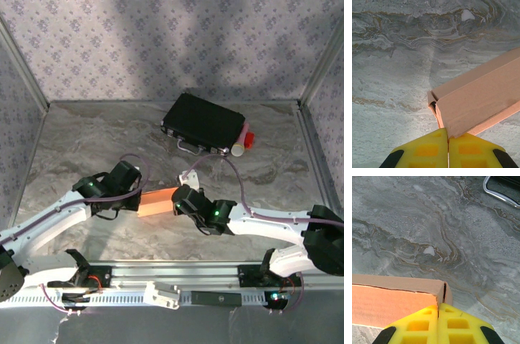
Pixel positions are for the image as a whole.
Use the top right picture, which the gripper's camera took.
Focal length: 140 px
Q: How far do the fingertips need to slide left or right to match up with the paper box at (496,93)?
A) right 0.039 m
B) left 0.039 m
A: A
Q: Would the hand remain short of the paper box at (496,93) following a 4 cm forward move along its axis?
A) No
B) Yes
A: A
